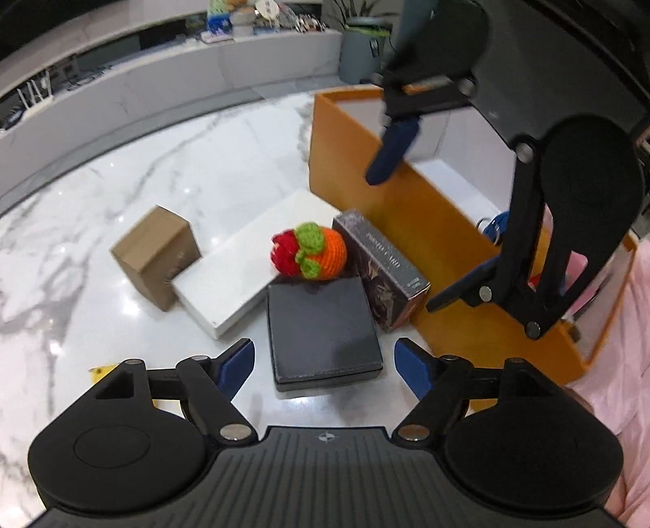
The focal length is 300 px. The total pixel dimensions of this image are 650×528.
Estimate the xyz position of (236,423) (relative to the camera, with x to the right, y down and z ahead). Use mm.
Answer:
(-22, 36, 63)

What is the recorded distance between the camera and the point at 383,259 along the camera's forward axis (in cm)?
20.6

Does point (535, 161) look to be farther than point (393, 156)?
No

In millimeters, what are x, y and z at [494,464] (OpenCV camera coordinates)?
(32, 37, 43)

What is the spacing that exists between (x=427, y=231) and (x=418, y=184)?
31 mm

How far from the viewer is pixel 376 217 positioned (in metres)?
0.232

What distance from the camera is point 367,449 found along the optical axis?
0.177ft

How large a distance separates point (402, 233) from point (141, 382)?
0.186 meters

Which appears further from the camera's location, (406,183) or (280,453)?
(406,183)

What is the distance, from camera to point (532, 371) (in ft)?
0.260

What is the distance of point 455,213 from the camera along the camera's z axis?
164 mm

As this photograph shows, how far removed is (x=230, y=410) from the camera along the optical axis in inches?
2.69

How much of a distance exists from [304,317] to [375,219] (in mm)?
94

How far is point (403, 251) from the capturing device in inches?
8.53

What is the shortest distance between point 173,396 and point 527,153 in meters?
0.144

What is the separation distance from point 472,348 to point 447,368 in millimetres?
110

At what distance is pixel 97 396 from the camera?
6.1 cm

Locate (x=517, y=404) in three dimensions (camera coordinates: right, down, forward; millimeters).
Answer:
(49, 35, 61)

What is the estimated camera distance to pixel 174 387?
84 millimetres

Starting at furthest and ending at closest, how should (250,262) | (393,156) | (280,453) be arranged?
(250,262) > (393,156) > (280,453)

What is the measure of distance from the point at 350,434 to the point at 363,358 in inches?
5.30

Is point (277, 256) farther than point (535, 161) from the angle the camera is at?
Yes

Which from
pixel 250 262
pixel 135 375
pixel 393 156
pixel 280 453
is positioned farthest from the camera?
pixel 250 262
